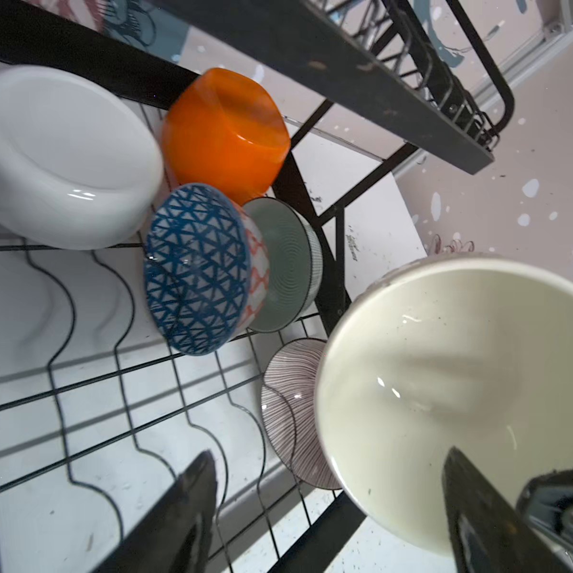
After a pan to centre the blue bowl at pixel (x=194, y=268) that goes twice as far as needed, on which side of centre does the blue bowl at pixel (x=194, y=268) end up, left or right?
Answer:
right
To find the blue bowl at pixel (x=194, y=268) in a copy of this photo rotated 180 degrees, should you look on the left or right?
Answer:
right
